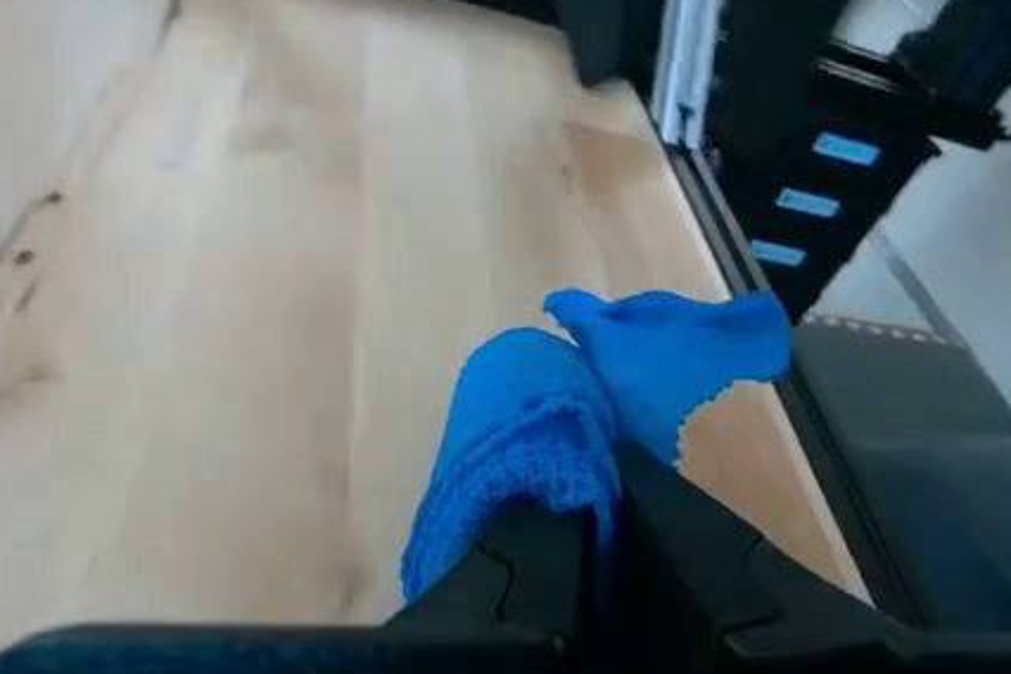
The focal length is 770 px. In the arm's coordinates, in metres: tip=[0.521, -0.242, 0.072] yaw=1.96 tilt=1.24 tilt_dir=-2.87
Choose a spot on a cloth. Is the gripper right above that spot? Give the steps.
Cloth: pixel (554, 433)
Going straight down, the gripper lands at: (581, 477)
Offset right in the picture ≈ -0.011 m
Offset up in the picture ≈ -0.008 m (as if seen from straight overhead; perspective puts the point's pixel above the landing spot)
Picture right, in the arm's axes = (cos(yaw), sin(yaw)) = (cos(1.96), sin(1.96)) = (-0.379, 0.925)
Picture up, in the arm's axes = (-sin(yaw), cos(yaw)) = (-0.925, -0.379)
Move = offset right × picture right + offset up × picture up = -0.011 × (-0.379, 0.925) + (-0.008) × (-0.925, -0.379) = (0.012, -0.007) m
New position = tip + move = (0.521, -0.242) + (0.012, -0.007) = (0.533, -0.249) m
Distance to move = √(0.012² + (-0.007)²) = 0.014 m
Lined up (within 0.02 m)? 0.014 < 0.02, so yes
